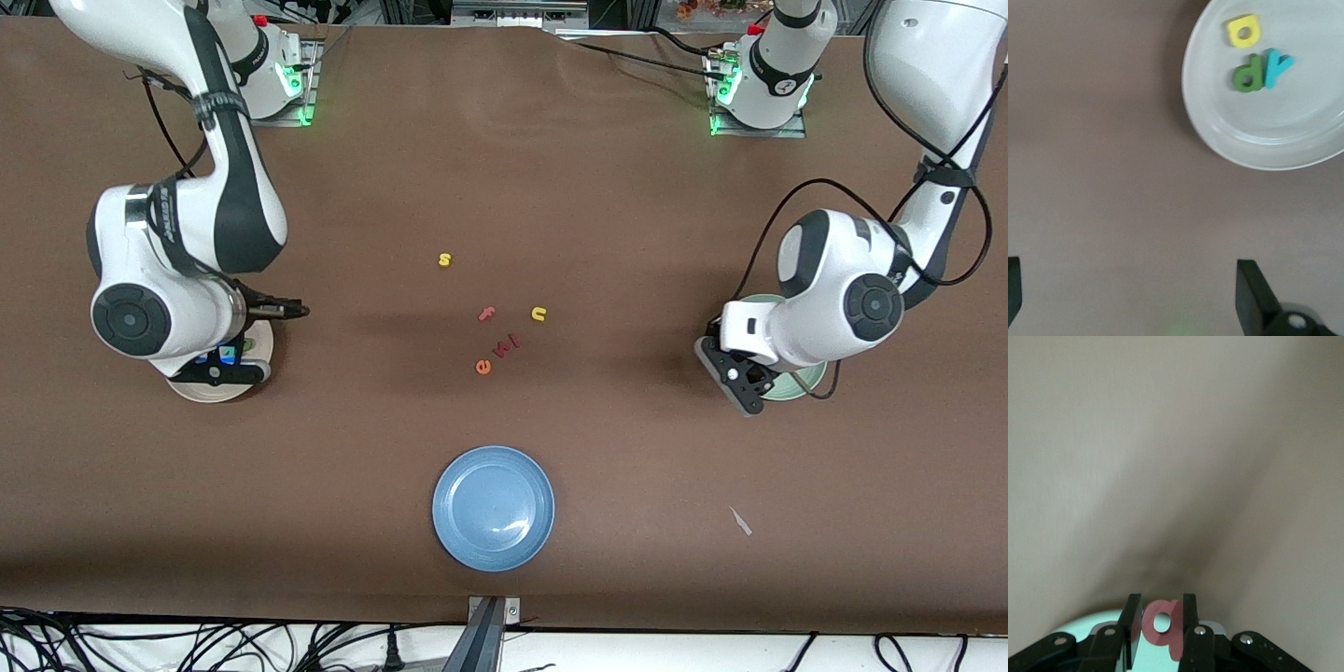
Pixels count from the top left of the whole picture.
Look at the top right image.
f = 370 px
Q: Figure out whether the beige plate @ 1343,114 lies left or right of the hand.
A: The beige plate @ 1343,114 lies to the gripper's right.
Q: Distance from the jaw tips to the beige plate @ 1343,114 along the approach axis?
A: Ignoring sideways offset, the beige plate @ 1343,114 is ahead of the fingertips along the tool axis by 7.4 in.
